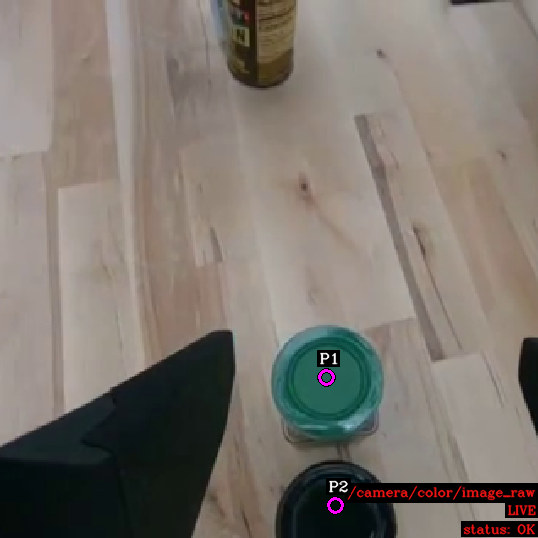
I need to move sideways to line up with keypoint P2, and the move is 0.010 m left.
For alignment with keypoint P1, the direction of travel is left.
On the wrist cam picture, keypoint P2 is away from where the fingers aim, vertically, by 0.087 m down.
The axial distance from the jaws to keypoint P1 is 0.071 m.
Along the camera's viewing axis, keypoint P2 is 0.178 m out.
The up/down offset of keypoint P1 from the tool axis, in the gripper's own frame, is 0.051 m down.
